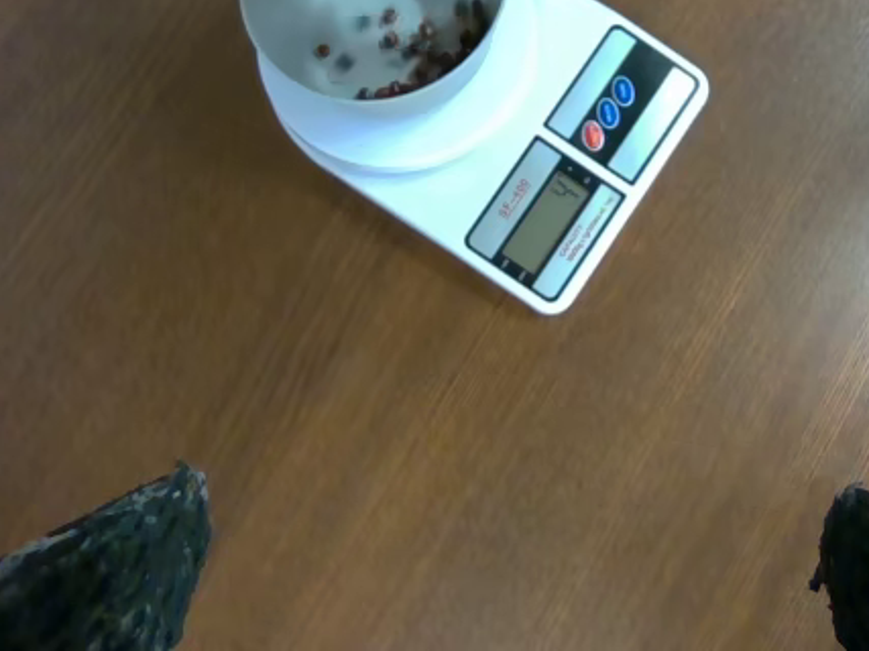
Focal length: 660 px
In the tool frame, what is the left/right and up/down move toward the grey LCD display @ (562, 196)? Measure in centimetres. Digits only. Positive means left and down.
(-1.8, 3.5)
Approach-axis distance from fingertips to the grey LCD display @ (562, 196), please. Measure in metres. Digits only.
0.252
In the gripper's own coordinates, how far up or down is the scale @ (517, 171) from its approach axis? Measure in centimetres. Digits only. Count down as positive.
2.4
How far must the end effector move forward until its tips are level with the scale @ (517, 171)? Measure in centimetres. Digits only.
25.7
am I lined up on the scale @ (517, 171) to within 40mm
Yes
